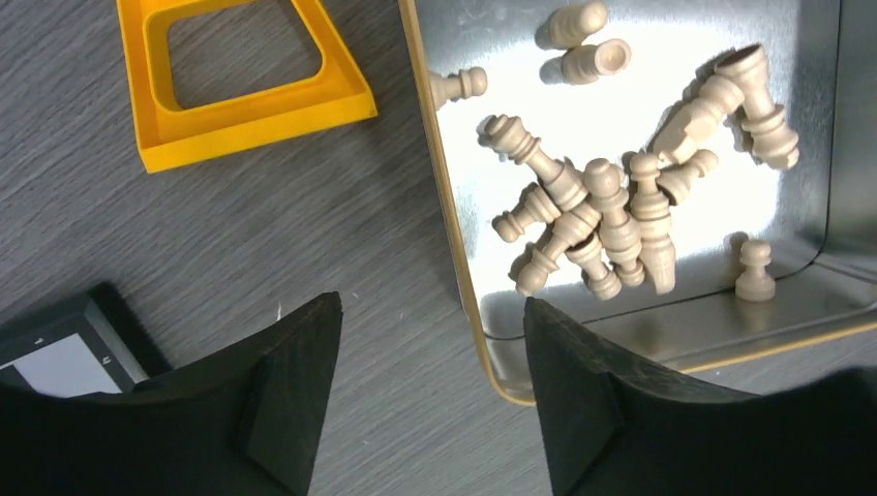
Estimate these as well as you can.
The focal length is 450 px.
**Question:** How far left or right of the fingertips is the yellow plastic block at (184, 134) (m)?
**Answer:** Left 0.097 m

**Question:** What's the approach distance from the fingertips to the yellow plastic block at (184, 134) (m)?
**Answer:** 0.066 m

